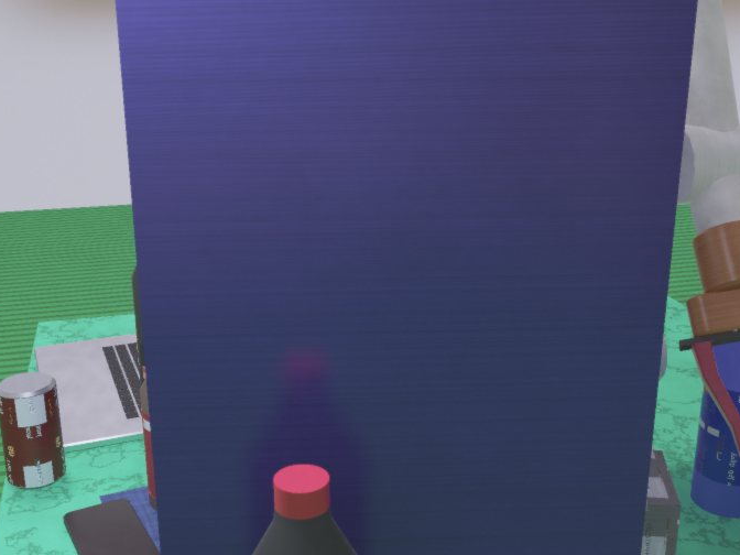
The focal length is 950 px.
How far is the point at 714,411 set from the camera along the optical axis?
3.330ft

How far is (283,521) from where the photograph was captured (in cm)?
50.5

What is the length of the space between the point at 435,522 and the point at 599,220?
222 millimetres

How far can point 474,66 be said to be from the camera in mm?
525

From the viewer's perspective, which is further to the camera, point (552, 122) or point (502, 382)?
point (502, 382)

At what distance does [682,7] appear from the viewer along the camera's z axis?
52.1cm

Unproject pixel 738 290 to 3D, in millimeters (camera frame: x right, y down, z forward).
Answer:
(325, 11, 833)

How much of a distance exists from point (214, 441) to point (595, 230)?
26.5 centimetres

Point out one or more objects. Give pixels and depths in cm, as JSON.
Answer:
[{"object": "can", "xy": [31, 430], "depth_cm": 106.9}, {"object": "bottle", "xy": [716, 449], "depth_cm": 102.2}]

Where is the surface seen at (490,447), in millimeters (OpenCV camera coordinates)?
(77, 108, 600)

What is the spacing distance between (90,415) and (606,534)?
2.670 ft

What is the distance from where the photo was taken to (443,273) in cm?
56.2

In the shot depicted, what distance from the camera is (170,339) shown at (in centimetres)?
56.6

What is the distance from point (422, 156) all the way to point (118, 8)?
0.602 ft

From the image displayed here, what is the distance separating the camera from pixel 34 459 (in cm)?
108.0

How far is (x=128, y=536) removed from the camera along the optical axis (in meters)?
0.988
